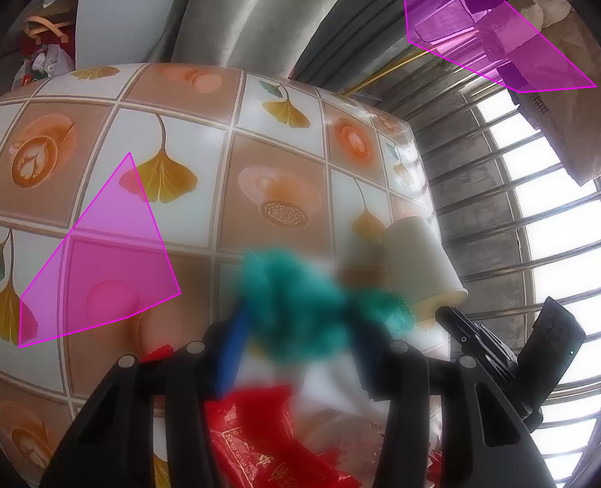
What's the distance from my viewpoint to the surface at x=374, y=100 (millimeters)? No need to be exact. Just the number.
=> 1020
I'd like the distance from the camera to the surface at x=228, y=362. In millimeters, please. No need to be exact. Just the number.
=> 76
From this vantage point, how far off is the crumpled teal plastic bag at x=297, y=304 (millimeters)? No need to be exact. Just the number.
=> 115
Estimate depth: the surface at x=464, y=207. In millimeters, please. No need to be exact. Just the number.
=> 846
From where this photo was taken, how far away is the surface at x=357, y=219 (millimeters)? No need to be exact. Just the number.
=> 225
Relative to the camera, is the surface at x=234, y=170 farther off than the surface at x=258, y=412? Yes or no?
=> Yes
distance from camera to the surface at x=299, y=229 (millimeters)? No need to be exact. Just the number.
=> 183
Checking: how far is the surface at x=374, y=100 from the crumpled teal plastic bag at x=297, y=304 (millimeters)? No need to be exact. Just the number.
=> 1233
